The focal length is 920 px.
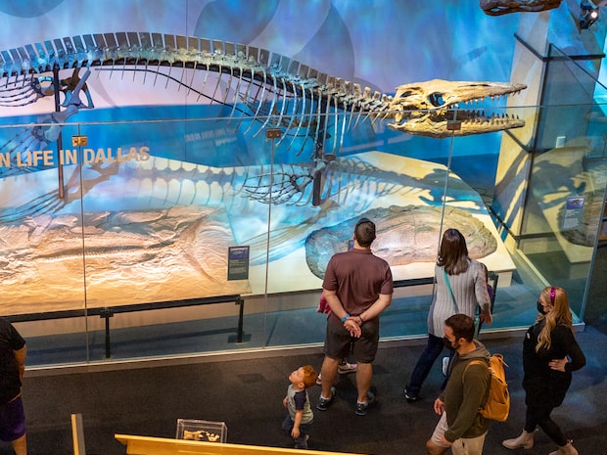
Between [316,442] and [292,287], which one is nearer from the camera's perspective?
[316,442]

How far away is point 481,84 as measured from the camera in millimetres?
7811

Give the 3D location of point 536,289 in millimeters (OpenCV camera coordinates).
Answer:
(2037, 540, 7972)

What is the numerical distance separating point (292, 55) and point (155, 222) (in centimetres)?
343

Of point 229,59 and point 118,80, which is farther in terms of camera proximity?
point 118,80

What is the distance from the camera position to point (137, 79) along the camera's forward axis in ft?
30.4

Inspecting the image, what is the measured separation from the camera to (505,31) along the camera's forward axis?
33.1 ft

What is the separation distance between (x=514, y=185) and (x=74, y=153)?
3.70 m

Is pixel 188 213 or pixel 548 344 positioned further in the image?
pixel 188 213

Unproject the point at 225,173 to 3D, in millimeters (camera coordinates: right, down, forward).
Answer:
(-576, -399, 6842)

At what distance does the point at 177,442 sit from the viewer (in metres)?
4.60

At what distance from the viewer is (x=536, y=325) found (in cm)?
572

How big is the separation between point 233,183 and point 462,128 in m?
1.83

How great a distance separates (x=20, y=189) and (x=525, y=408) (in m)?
3.94

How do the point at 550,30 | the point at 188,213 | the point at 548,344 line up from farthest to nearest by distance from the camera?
the point at 550,30 > the point at 188,213 > the point at 548,344

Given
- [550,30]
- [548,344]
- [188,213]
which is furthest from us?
[550,30]

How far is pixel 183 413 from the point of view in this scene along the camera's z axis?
649 centimetres

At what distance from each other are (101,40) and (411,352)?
3.71 m

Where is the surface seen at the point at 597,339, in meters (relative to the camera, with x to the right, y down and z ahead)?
(2.53, 0.96, 7.79)

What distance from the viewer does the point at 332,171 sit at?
7.11 m

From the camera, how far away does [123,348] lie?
279 inches

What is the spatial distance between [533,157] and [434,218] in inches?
42.8

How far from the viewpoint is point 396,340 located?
756cm
